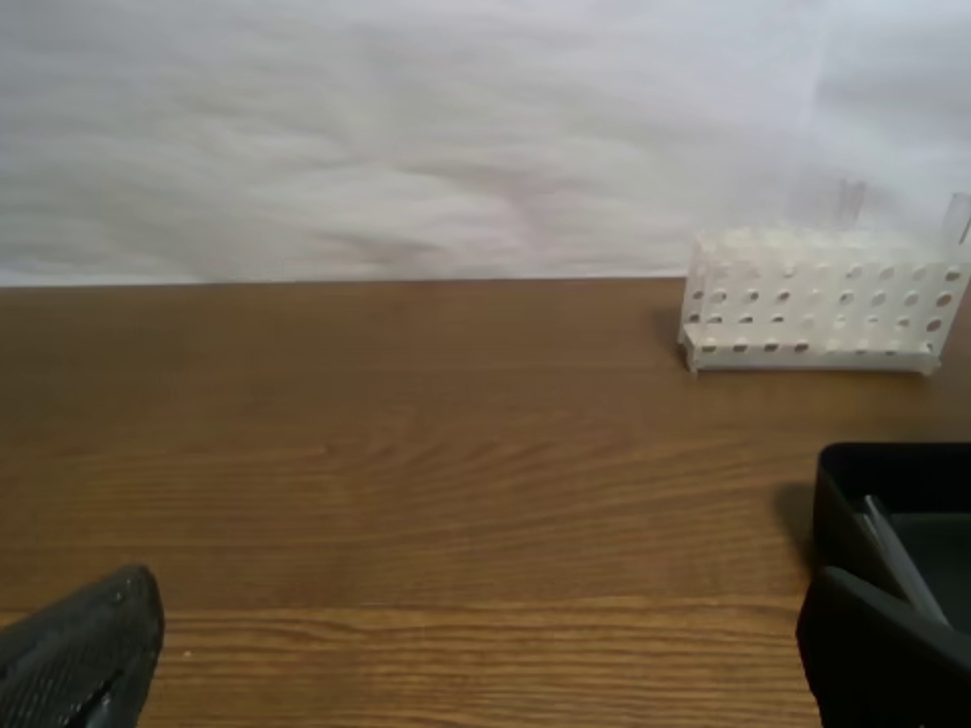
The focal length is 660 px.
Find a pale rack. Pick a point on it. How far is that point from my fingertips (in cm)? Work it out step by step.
Where the fingertips would meet: pixel (478, 607), depth ~ 9.7 cm
Pale rack: pixel (806, 300), depth ~ 45.0 cm
Ahead = object depth - fingertip depth = 45.0 - 9.7 = 35.3 cm
Right of the fingertips ~ 22.7 cm
Down from the fingertips ~ -8.2 cm
Total distance = sqrt(ahead**2 + right**2 + down**2) = sqrt(35.3**2 + 22.7**2 + (-8.2)**2) = 42.8 cm
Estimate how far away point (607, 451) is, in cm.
40.2
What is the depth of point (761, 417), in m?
0.433
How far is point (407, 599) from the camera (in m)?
0.309
